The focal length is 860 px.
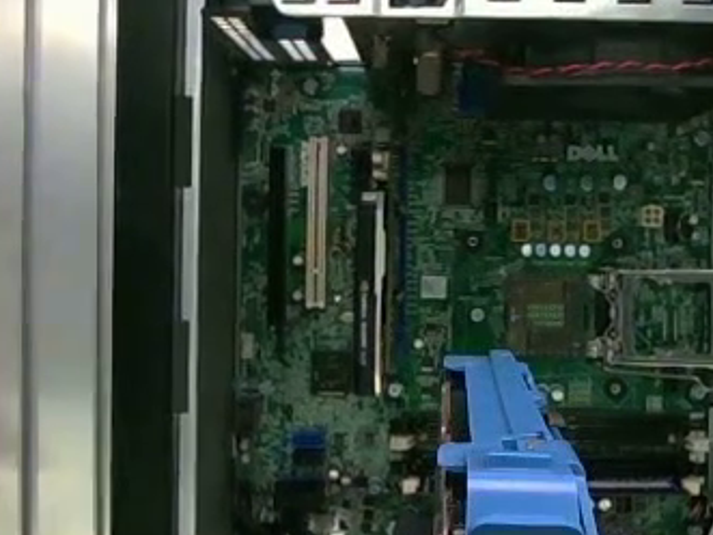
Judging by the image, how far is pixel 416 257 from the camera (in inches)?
17.33

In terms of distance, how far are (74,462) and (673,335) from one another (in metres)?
0.325

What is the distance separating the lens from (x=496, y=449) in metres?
0.167

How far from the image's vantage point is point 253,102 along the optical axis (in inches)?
17.47

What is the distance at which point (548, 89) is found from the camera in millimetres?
305

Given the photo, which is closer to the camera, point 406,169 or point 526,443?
point 526,443

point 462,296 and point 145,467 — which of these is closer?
point 145,467

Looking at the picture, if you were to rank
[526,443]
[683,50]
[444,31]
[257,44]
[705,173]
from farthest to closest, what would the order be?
[705,173] → [257,44] → [444,31] → [683,50] → [526,443]

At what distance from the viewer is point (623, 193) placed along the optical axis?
0.427m

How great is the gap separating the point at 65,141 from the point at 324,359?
184 mm

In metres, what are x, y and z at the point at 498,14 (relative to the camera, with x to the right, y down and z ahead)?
(0.047, -0.084, 0.278)

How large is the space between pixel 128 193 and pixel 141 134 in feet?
0.065

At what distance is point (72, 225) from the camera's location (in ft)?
1.568

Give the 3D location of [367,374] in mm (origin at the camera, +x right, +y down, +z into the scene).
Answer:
(5, 46, 374)

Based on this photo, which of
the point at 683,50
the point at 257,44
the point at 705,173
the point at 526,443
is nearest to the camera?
the point at 526,443

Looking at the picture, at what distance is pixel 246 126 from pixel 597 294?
20.0cm

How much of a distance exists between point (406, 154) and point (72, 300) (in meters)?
0.197

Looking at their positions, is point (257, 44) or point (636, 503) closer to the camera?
point (257, 44)

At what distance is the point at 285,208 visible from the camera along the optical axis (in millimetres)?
440

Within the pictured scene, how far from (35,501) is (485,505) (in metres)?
0.413

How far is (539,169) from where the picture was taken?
1.417 ft

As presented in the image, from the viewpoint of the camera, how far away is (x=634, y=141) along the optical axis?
0.427m

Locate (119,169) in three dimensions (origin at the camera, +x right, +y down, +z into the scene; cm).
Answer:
(-7.7, -3.3, 29.1)
